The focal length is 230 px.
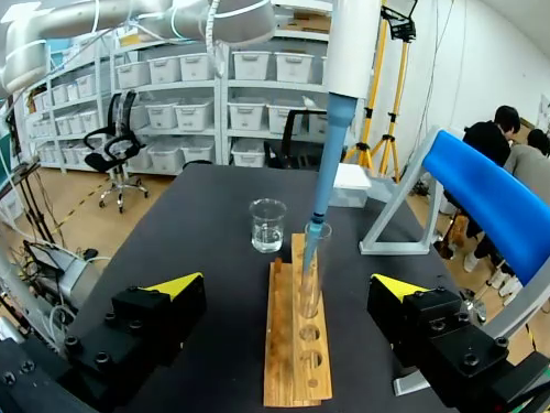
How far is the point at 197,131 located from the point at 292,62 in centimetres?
95.5

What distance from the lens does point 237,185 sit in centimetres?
64.0

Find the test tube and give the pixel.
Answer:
[308, 270]

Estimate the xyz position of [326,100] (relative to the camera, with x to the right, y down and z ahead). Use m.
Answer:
(0.470, -0.985, 1.974)

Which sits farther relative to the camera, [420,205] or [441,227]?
[420,205]

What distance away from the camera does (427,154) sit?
0.303 metres

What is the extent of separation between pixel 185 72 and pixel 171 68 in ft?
0.474

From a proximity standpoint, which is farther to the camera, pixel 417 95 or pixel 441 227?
pixel 417 95

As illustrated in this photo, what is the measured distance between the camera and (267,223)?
15.38 inches

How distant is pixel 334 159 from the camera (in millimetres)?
127

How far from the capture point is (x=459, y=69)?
1615 mm

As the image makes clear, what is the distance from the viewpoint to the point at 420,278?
14.54 inches

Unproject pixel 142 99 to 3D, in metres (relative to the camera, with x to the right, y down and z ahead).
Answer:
(-1.498, -1.159, 2.083)

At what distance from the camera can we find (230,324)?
0.996 feet

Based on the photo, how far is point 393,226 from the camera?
0.508 m

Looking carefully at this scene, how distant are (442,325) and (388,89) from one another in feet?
8.000

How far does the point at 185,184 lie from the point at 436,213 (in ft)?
2.074

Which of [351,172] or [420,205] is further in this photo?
[420,205]
